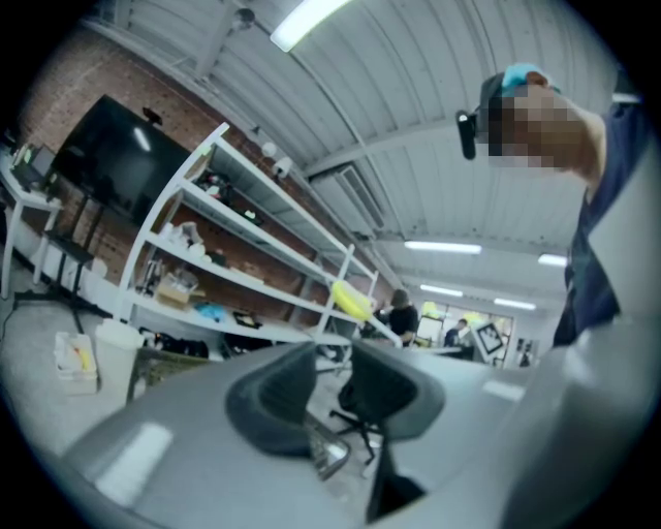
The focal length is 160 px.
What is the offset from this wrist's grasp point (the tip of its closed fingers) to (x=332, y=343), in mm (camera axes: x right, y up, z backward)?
(-19, -1054, -1967)

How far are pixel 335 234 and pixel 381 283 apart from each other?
2.567 meters

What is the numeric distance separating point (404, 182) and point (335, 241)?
1.189 m

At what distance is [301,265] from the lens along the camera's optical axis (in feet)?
5.992

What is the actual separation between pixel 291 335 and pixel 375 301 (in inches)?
76.93

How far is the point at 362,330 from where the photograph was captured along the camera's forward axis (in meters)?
1.212

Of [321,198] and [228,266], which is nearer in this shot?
[228,266]

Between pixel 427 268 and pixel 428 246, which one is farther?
pixel 427 268

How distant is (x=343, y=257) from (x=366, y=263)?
1.451 m

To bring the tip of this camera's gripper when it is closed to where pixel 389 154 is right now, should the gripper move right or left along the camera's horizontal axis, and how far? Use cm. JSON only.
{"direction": "right", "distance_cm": 63.8}

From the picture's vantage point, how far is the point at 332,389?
175.6 centimetres

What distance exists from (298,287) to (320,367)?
1.210m

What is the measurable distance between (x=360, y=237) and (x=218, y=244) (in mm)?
2417

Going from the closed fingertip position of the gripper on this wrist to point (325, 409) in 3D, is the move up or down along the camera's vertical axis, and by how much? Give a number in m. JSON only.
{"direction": "down", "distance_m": 1.458}

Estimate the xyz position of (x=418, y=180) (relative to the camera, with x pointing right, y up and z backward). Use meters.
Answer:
(1.059, 1.056, -1.637)

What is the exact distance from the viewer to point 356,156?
1.484m

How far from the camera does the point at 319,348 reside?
2.348 m

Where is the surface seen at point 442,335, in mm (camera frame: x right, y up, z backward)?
(1885, -1197, -2224)

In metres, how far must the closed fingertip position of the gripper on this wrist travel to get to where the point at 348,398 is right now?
1.257

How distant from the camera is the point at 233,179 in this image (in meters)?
1.280

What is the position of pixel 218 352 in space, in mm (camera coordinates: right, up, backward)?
(-1100, -839, -1185)

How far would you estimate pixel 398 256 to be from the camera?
3826 millimetres

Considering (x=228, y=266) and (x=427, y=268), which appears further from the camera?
(x=427, y=268)

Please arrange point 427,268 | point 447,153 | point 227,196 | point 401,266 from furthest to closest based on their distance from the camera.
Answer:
point 401,266, point 427,268, point 447,153, point 227,196

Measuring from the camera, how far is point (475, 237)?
1968 millimetres

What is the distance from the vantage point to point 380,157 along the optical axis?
1.573 m

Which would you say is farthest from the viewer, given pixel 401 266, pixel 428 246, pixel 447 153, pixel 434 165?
pixel 401 266
